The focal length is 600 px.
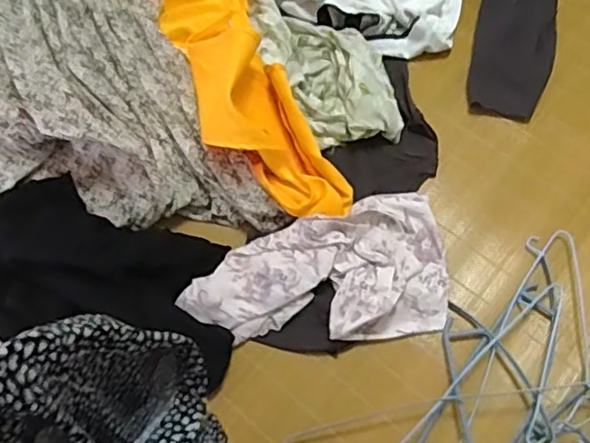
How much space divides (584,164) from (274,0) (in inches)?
20.98

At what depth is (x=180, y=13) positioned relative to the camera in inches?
37.53

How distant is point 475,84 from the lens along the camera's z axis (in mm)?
885

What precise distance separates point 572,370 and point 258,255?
42.8 centimetres

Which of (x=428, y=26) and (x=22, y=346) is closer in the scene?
(x=22, y=346)

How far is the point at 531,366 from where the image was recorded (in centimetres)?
73.2

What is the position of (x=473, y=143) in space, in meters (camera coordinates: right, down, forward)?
(0.261, -0.113, 0.852)

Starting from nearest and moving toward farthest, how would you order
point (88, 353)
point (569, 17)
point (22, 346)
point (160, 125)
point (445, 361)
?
1. point (22, 346)
2. point (88, 353)
3. point (445, 361)
4. point (160, 125)
5. point (569, 17)

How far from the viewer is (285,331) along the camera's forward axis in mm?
784

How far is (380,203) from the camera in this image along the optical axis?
0.81 metres

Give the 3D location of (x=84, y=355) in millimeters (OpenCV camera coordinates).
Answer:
(-132, 85, 402)

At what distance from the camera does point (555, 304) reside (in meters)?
0.76

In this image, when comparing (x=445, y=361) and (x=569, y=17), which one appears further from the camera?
(x=569, y=17)

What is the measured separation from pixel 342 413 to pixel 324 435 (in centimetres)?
3.3

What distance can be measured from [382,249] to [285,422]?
245 millimetres

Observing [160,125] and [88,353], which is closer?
[88,353]

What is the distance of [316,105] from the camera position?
87.5cm

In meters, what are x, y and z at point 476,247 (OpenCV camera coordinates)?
(0.250, 0.035, 0.804)

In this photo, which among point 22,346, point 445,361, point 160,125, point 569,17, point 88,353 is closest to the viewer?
point 22,346

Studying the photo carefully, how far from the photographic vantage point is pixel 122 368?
453 millimetres

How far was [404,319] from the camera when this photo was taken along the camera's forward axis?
771 mm

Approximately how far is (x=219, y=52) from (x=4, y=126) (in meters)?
0.32

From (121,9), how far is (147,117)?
204 millimetres
